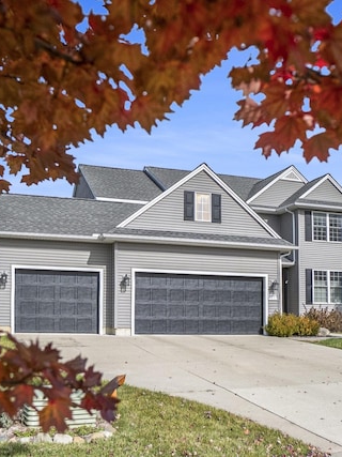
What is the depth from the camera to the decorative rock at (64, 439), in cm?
538.3
